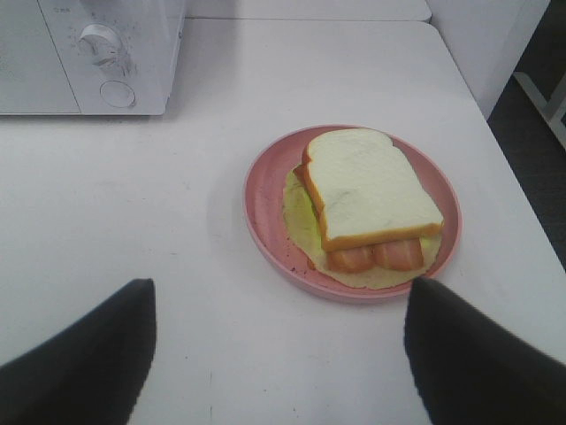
end effector approach offset of the sandwich located at [366, 191] (cm) = 27.2
the round pink plate located at [264, 191] separation from fingertips (cm) = 33.3
lateral gap from the jaws to the sandwich located at [366, 191] (cm) = right by 8.2
